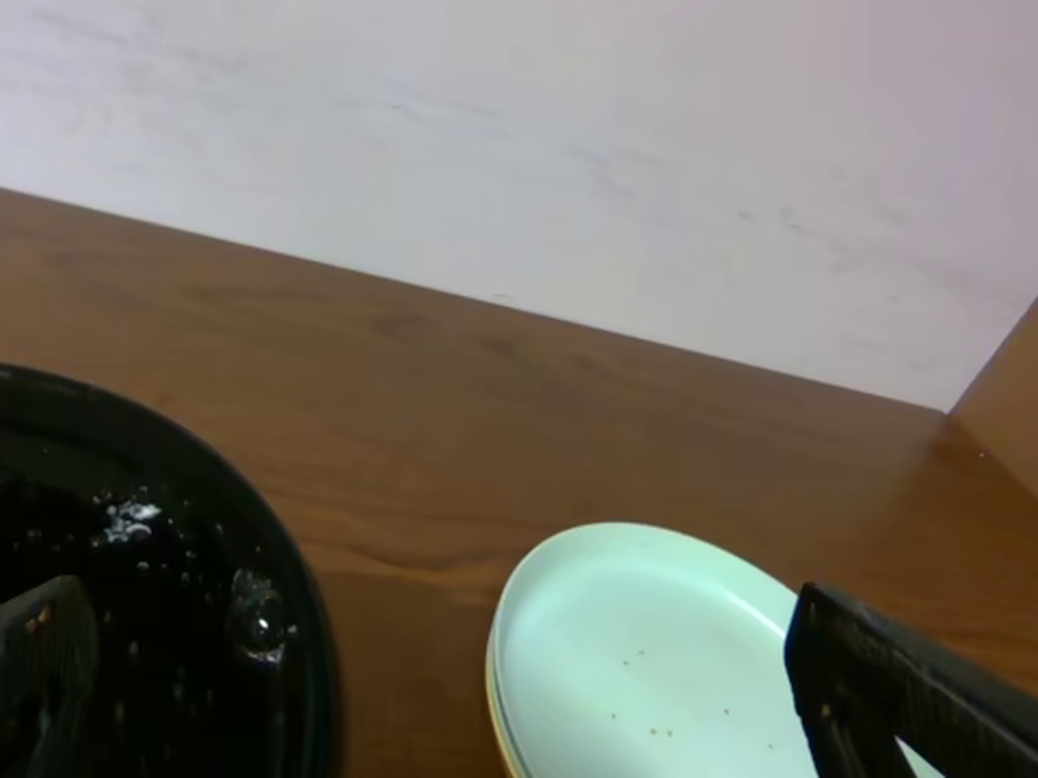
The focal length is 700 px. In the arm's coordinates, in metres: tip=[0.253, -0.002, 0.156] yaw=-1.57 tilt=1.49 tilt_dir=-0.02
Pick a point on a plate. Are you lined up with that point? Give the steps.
Plate: pixel (639, 681)
Going straight down, the gripper lands: below the image
Error right in the image ≈ 0.120 m
Error up in the image ≈ 0.132 m
Image right, in the arm's axes = (cos(yaw), sin(yaw)) = (cos(-1.57), sin(-1.57)) = (0.001, -1.000)
Image up, in the arm's axes = (-sin(yaw), cos(yaw)) = (1.000, 0.001)
Move = error right * image right + error up * image up = 0.120 * (0.001, -1.000) + 0.132 * (1.000, 0.001) = (0.132, -0.120) m
New position = tip + move = (0.253, -0.002) + (0.132, -0.120) = (0.385, -0.122) m
Distance to move = sqrt(0.132^2 + (-0.120)^2) = 0.178 m
Lined up (within 0.02 m)? 0.178 >= 0.02, so no
